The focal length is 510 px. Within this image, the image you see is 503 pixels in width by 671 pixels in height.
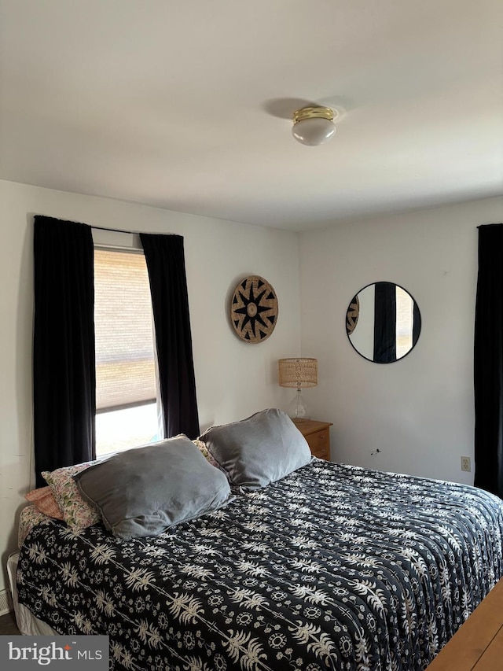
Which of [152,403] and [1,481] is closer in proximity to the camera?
[1,481]

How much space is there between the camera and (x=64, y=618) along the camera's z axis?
2396 millimetres

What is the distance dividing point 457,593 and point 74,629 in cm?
172

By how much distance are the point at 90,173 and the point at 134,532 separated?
6.30 feet

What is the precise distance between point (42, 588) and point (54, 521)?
12.7 inches

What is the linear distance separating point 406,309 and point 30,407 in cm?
299

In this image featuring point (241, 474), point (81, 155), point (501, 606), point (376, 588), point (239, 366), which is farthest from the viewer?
point (239, 366)

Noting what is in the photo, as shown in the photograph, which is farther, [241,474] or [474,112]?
[241,474]

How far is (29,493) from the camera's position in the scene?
2959 millimetres

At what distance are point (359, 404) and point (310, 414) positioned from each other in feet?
1.90

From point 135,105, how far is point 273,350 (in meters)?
3.07

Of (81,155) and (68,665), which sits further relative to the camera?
(81,155)

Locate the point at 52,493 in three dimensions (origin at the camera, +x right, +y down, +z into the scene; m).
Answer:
(-1.11, 0.88, 2.87)

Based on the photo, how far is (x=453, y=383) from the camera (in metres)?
4.08

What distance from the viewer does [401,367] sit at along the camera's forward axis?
4375 mm

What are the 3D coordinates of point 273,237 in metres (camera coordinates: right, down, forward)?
(0.20, -0.91, 4.79)

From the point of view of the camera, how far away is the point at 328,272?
15.9ft

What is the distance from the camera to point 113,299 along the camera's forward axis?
3506 millimetres

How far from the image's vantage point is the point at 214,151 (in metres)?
2.56

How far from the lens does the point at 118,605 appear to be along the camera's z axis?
83.6 inches

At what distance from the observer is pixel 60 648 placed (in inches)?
87.7

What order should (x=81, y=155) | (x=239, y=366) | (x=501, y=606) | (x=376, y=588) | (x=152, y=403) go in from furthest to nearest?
(x=239, y=366) > (x=152, y=403) > (x=81, y=155) > (x=376, y=588) > (x=501, y=606)

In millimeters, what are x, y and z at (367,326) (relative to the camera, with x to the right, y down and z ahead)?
(1038, -84, 4594)
